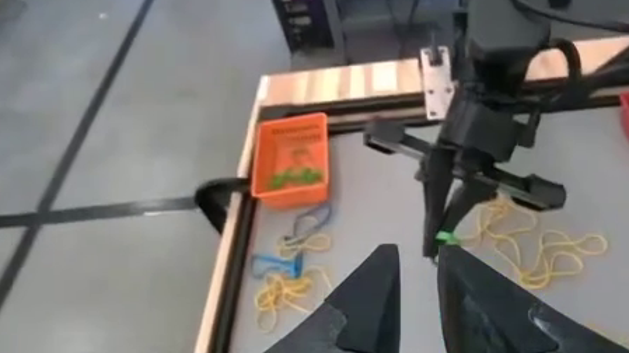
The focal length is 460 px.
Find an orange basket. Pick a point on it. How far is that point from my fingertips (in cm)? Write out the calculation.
Where the fingertips would meet: at (417, 266), depth ≈ 11.0 cm
Orange basket: at (292, 164), depth ≈ 75.2 cm
Ahead = object depth - fingertip depth = 75.2 - 11.0 = 64.2 cm
Right of the fingertips ≈ -14.8 cm
Down from the fingertips ≈ -5.7 cm
Straight-line distance = √(ahead² + right² + down²) = √(64.2² + (-14.8)² + (-5.7)²) = 66.1 cm
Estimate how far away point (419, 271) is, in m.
0.61
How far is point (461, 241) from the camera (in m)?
0.62
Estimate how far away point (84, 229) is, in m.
1.87
